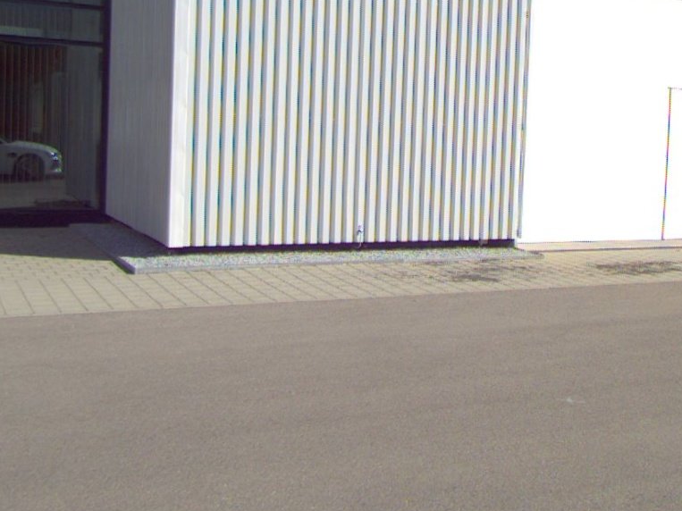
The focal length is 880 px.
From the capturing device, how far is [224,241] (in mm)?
9950

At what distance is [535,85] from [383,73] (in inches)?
112

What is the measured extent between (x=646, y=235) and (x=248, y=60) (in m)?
6.75

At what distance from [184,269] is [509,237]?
4.76m

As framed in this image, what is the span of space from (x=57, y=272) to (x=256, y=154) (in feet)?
8.28

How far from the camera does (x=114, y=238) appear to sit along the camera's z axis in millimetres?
10278

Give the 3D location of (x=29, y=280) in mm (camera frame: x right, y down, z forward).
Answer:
(-2707, 199, 7905)

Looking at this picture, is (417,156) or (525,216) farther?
(525,216)

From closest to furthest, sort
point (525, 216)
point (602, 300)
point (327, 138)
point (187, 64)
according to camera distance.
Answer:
point (602, 300), point (187, 64), point (327, 138), point (525, 216)

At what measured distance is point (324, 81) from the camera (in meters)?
9.99

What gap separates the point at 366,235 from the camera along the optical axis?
1065 cm

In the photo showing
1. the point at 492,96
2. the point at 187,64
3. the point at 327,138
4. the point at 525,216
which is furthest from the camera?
the point at 525,216

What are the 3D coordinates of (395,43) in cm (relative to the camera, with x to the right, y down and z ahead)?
(65, -244, 1035)

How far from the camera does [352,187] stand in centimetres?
1037

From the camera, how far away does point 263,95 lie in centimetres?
973

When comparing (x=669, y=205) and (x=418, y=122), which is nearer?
(x=418, y=122)

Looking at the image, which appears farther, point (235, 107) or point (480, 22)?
point (480, 22)

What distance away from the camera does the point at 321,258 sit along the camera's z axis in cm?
955

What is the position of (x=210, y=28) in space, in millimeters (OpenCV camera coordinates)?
(-1398, -2348, 9383)

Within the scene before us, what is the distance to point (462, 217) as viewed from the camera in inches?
437

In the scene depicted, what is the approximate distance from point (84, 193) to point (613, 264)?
7.46 metres

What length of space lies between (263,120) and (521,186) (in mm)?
4226

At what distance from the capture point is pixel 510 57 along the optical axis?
1109cm
